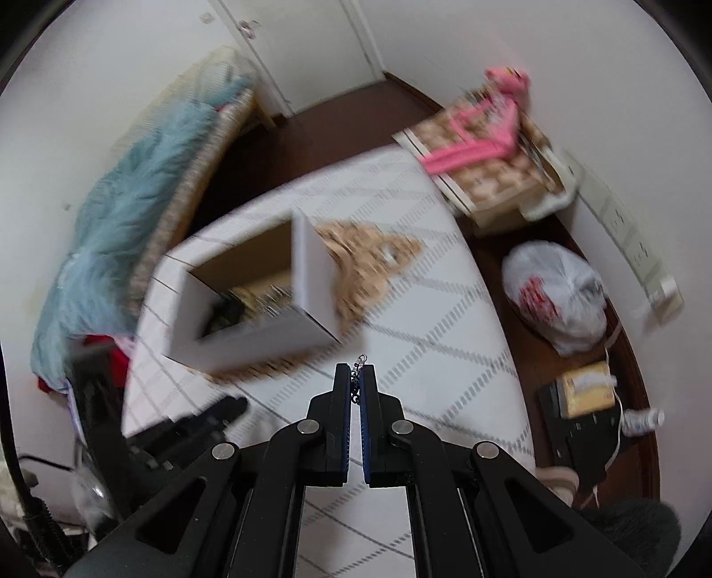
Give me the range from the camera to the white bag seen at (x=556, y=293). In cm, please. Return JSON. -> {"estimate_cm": 42.5}
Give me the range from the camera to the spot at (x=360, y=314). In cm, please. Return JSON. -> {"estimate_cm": 26.1}
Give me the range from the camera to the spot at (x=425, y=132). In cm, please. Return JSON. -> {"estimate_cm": 72.4}
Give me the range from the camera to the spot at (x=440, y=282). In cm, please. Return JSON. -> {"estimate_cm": 24.6}
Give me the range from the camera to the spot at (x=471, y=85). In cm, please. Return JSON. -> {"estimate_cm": 69.4}
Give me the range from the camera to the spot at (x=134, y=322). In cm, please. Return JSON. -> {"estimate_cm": 48.7}
